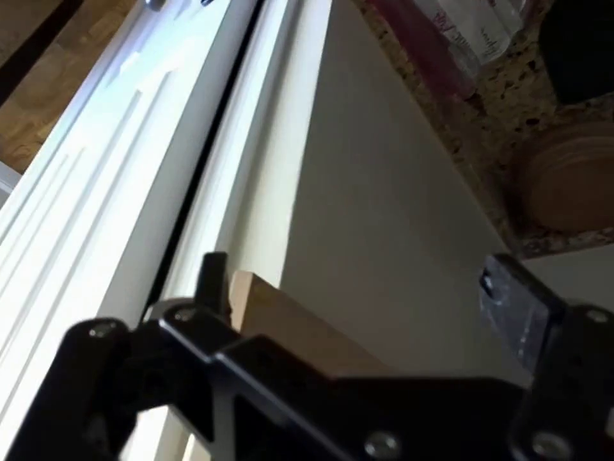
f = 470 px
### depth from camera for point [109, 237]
It's roughly 38.9cm from the lens.

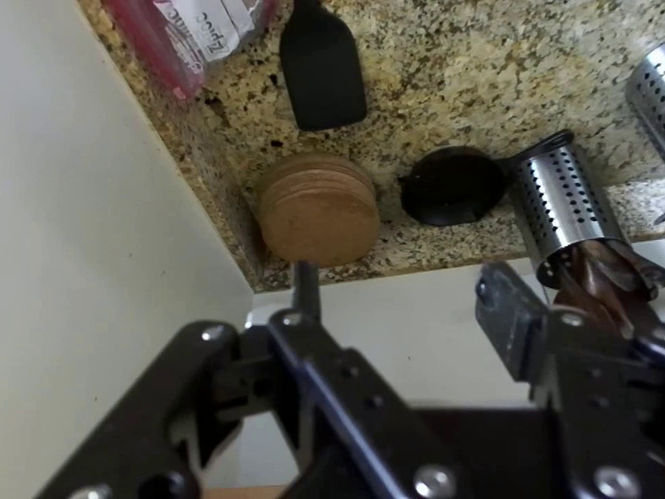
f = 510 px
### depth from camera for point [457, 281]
It's roughly 80.6cm from the lens.

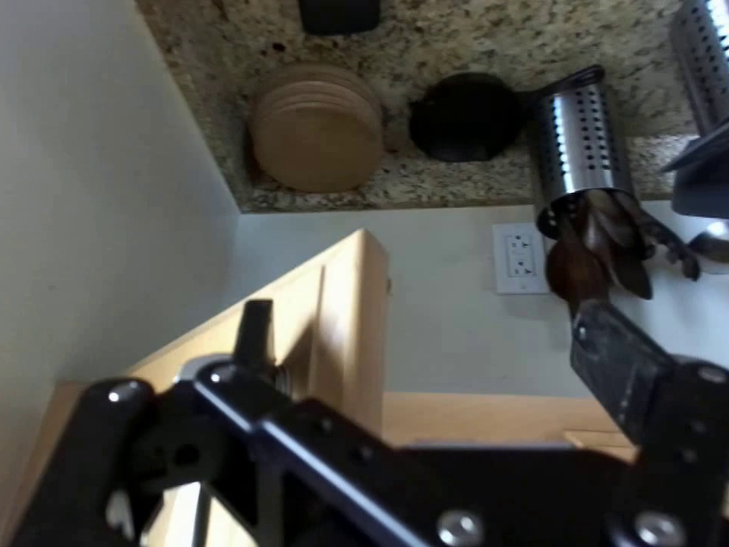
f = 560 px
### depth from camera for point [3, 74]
It's roughly 37.5cm from the lens.

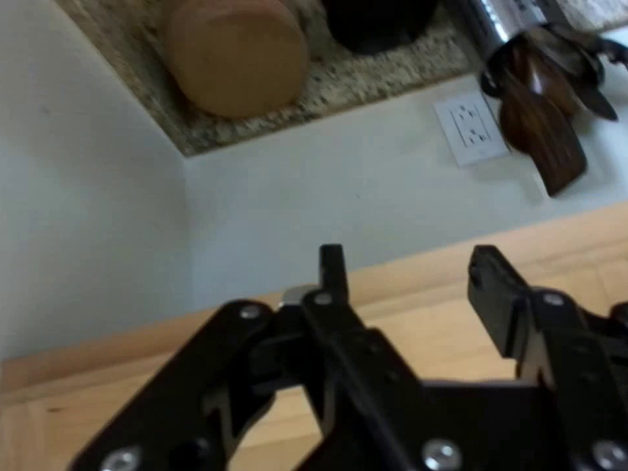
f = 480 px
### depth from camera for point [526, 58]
It's roughly 56.5cm from the lens.

